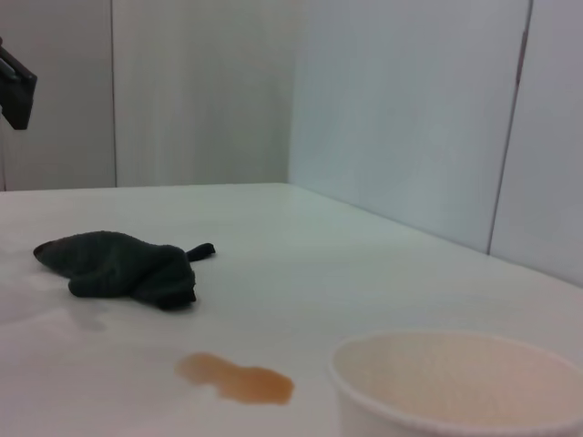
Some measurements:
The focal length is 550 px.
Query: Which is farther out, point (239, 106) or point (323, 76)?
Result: Point (239, 106).
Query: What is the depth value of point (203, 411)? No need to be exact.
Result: Approx. 27 centimetres.
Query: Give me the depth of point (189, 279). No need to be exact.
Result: Approx. 39 centimetres.
